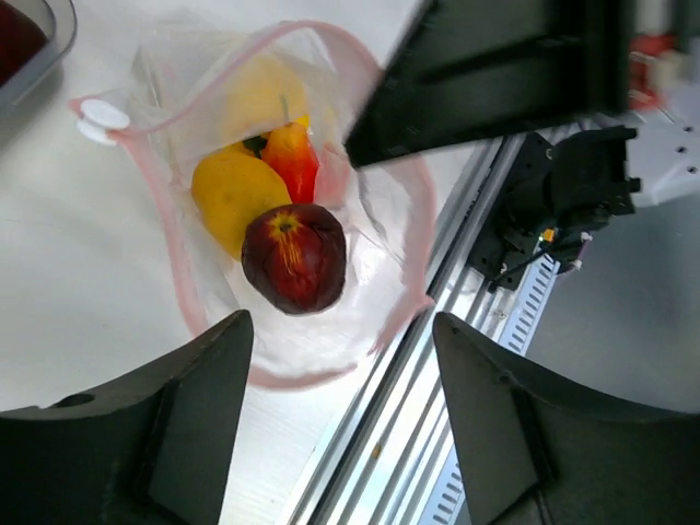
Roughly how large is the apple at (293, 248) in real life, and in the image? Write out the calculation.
Actual span ≈ 6.7 cm
Edge pixels: (293, 203), (293, 314)
Apparent span = 314 − 203 = 111 px
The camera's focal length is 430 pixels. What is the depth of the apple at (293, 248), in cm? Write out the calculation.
Depth = focal length × actual span ÷ apparent span = 430 × 6.7 ÷ 111 = 26.0 cm
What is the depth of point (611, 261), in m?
0.561
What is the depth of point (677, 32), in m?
0.107
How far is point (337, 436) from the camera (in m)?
0.406
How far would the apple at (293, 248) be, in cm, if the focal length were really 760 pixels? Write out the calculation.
Depth = focal length × actual span ÷ apparent span = 760 × 6.7 ÷ 111 = 45.9 cm
